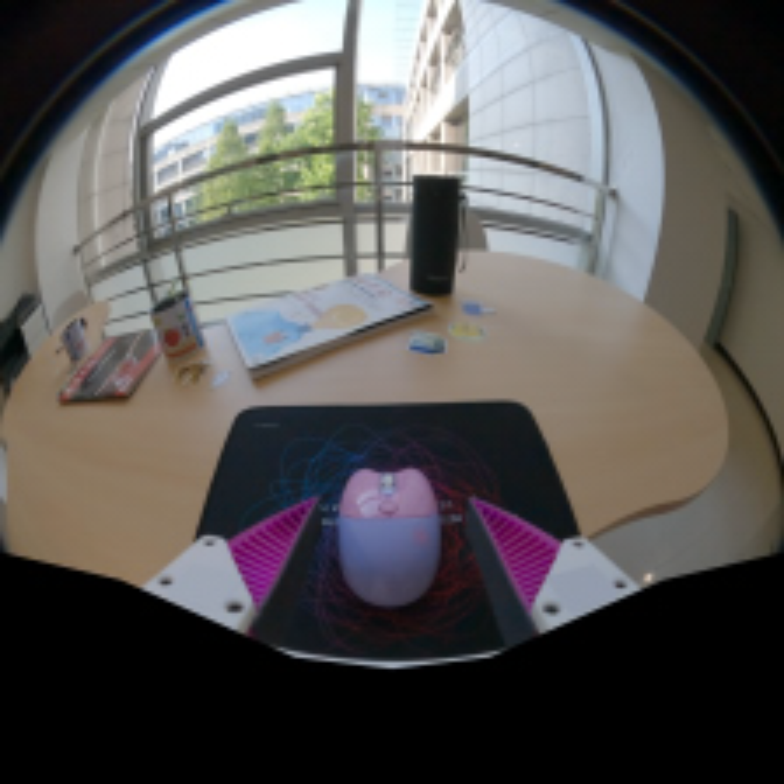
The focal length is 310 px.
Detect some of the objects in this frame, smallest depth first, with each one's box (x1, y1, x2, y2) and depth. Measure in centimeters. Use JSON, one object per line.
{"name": "pink and purple computer mouse", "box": [336, 469, 441, 609], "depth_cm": 15.6}
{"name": "black mouse pad", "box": [196, 402, 578, 662], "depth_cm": 24.7}
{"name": "pen holder cup", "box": [150, 290, 203, 357], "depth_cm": 34.8}
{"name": "small colorful sticker", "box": [410, 332, 448, 354], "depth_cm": 39.4}
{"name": "black cylindrical speaker", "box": [410, 175, 462, 294], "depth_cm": 40.7}
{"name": "small colorful sticker", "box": [448, 322, 486, 343], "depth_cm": 42.1}

